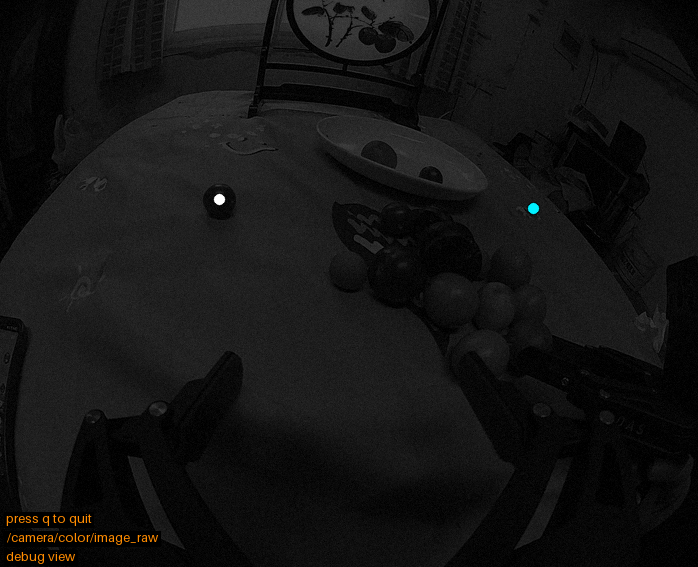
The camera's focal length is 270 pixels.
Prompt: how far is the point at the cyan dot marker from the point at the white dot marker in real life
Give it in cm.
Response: 47

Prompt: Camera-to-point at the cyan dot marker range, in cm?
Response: 38

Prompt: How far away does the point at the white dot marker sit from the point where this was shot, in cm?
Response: 20

